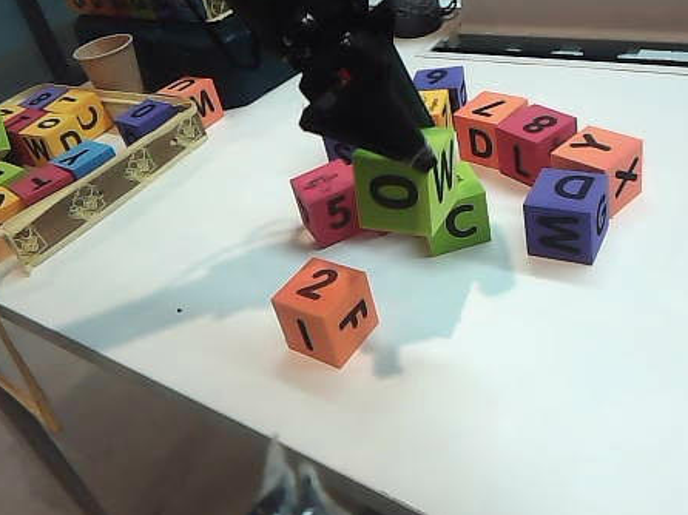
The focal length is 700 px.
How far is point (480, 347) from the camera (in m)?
0.484
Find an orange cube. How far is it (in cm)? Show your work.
Pixel: (190, 88)
Edges: (177, 80), (223, 115)
Apparent size = sqrt((223 - 177)**2 + (115 - 80)**2) = 58 px
Real size ~ 6.8 cm
Distance from the camera = focal length * real size / apparent size = 700 * 6.8 / 58 = 82.1 cm
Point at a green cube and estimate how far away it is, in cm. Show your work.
Pixel: (400, 199)
Edges: (355, 182), (455, 182)
Apparent size = 455 - 355 = 100 px
Real size ~ 6.4 cm
Distance from the camera = focal length * real size / apparent size = 700 * 6.4 / 100 = 44.8 cm
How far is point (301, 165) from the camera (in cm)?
74.2
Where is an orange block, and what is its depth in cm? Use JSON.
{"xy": [324, 307], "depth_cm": 47.7}
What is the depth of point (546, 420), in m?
0.426
